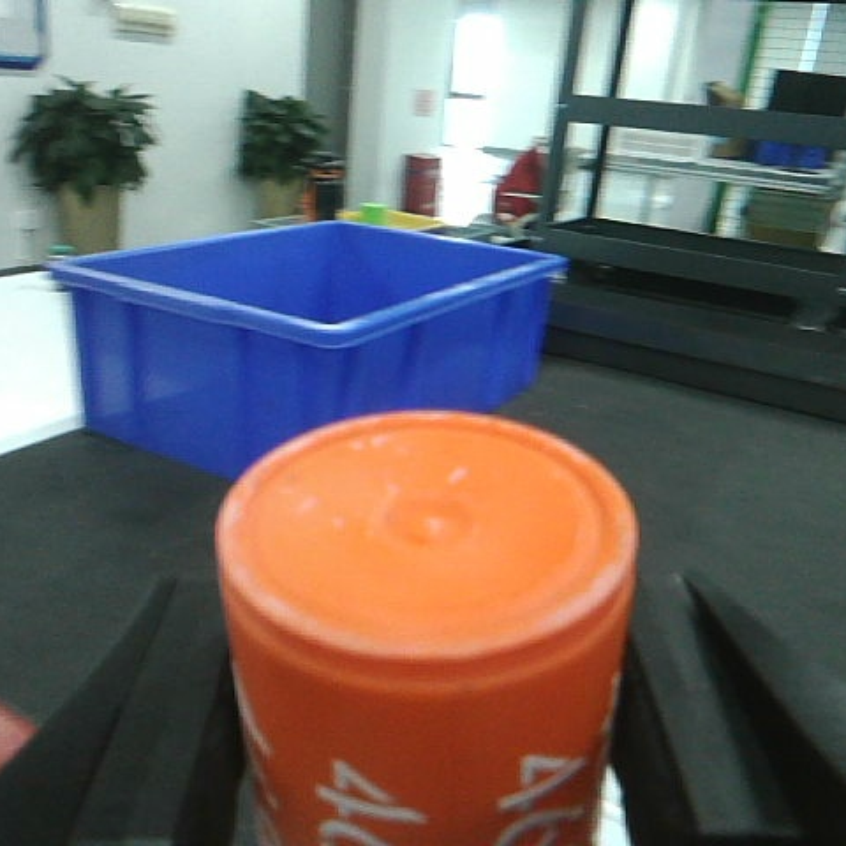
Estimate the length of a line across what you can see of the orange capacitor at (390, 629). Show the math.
Actual size: about 4.0 cm
Endpoints: (228, 629), (628, 629)
Apparent size = 628 - 228 = 400 px
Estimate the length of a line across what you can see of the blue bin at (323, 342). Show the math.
Actual size: about 51.0 cm
Endpoints: (80, 379), (547, 309)
Apparent size = sqrt((547 - 80)^2 + (379 - 309)^2) = 472 px
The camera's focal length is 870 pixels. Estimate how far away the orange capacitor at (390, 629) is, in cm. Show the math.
Distance from the camera = focal length * actual size / apparent size = 870 * 4.0 / 400 = 8.7 cm
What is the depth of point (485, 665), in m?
0.078
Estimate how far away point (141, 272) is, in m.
0.900
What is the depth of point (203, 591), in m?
0.104
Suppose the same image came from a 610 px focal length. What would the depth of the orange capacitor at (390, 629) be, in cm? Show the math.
Distance from the camera = focal length * actual size / apparent size = 610 * 4.0 / 400 = 6.1 cm
